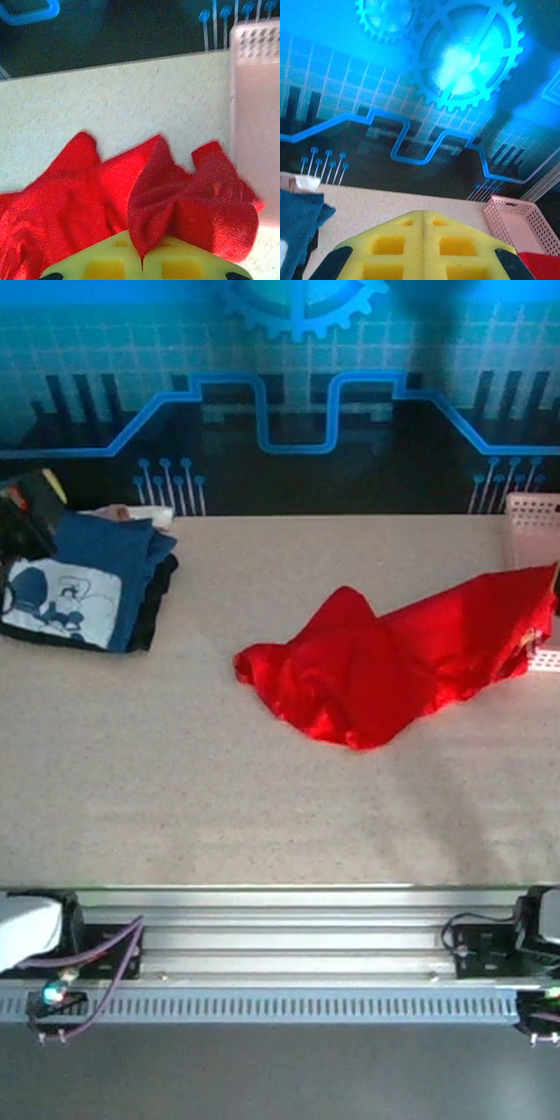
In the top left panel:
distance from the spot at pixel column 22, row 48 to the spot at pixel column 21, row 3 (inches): 5
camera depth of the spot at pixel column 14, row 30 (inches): 22
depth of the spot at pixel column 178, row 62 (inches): 22
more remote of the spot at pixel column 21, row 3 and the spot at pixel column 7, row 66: spot at pixel column 7, row 66
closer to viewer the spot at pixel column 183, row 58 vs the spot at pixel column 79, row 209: spot at pixel column 79, row 209
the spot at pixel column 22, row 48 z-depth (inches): 23
